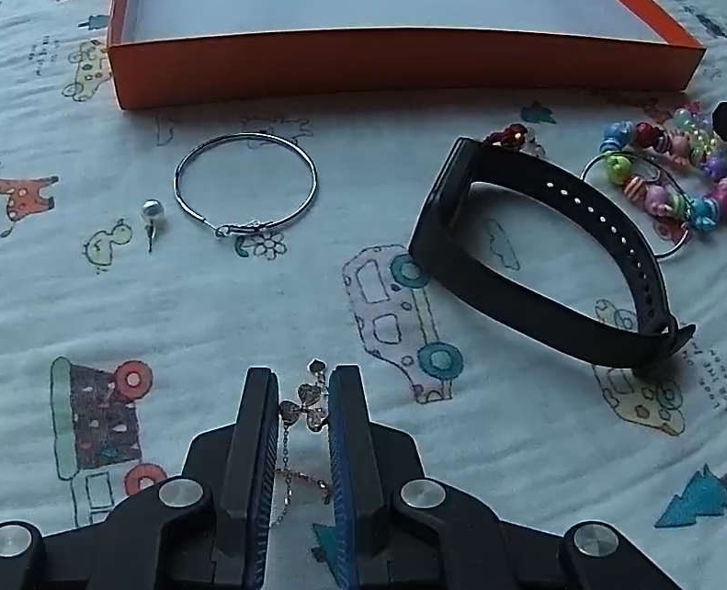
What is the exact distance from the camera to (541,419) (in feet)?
0.504

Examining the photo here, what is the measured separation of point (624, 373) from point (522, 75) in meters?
0.148

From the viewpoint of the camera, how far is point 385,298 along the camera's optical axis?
17.1 cm

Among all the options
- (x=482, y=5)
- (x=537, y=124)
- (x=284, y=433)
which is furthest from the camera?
(x=482, y=5)

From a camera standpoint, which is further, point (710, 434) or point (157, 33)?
point (157, 33)

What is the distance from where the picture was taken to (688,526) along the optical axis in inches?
5.29

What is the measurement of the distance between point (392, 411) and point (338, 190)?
82 mm

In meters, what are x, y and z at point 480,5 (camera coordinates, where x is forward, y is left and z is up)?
(0.296, -0.072, 0.166)

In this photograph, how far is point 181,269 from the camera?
167 millimetres

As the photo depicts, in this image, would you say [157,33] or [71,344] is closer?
[71,344]

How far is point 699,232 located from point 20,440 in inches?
10.06

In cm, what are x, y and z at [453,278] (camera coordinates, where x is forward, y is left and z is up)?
(16.3, -2.6, 0.4)

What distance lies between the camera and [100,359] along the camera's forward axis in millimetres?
146

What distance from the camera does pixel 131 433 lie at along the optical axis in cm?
13.6

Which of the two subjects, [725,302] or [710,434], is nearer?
[710,434]

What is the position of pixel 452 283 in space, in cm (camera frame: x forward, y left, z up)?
(16.4, -2.6, 0.3)

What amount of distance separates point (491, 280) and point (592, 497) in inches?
2.69

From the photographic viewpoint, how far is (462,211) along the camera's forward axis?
0.645 ft

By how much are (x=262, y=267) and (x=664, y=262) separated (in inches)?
5.86

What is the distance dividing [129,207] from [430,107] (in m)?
0.130

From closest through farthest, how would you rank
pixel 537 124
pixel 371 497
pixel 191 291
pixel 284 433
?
pixel 371 497
pixel 284 433
pixel 191 291
pixel 537 124

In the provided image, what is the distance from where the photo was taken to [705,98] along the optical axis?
280 millimetres

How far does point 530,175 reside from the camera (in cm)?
19.6
